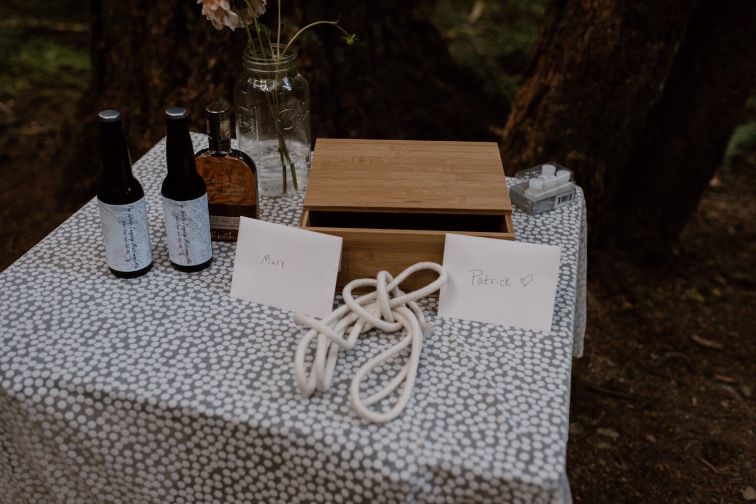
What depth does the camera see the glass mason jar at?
Somewhere near 1.42 m.
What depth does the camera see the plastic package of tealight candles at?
Somewhere near 1.47 m.
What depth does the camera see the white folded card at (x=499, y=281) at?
Somewhere near 1.25 m.
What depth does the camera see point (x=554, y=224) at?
Somewhere near 1.46 m.
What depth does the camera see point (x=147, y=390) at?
Somewhere near 1.14 m.
